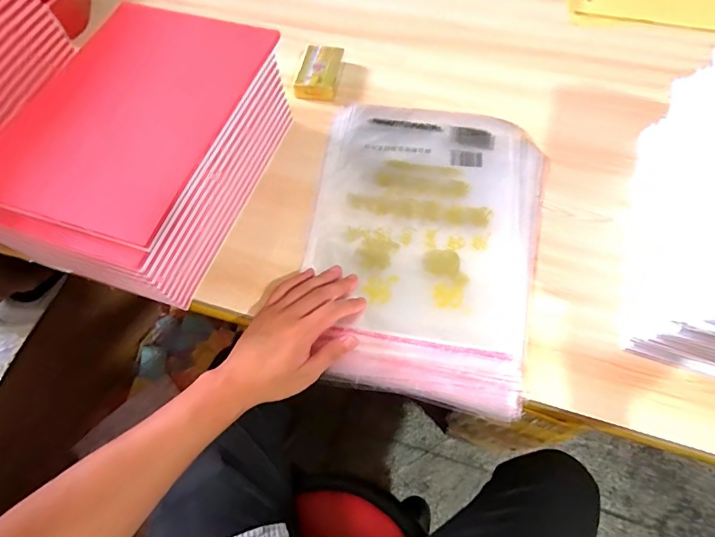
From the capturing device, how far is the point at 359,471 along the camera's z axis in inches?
42.20

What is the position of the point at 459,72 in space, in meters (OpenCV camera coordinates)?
(0.157, -0.303, 0.674)

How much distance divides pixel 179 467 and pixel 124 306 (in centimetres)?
73.4

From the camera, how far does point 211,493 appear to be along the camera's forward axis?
1.704 ft

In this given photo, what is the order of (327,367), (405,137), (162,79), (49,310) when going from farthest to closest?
(49,310)
(405,137)
(162,79)
(327,367)

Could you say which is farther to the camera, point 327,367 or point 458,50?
point 458,50

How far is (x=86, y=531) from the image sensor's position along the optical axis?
333mm

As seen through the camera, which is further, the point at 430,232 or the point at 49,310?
the point at 49,310

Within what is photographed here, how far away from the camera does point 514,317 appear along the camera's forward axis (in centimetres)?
44.7

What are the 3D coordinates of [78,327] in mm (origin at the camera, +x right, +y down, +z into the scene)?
(-586, 123, 917)

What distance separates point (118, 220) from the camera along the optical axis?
1.611 feet

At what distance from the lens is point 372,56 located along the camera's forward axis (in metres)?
0.669

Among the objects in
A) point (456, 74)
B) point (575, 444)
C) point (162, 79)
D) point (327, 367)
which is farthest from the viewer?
point (575, 444)

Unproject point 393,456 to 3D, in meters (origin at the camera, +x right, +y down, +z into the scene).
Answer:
(0.091, 0.477, 1.108)

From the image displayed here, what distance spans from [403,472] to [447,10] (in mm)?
1018

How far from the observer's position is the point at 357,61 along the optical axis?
0.653 m

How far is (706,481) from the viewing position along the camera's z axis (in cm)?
109.3

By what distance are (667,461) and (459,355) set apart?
98.7 cm

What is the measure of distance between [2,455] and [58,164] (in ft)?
2.196

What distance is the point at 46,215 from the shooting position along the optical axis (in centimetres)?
42.8

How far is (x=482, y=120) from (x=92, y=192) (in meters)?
0.474

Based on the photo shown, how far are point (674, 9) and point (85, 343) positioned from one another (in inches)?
49.67

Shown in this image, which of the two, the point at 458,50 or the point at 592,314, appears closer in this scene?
the point at 592,314
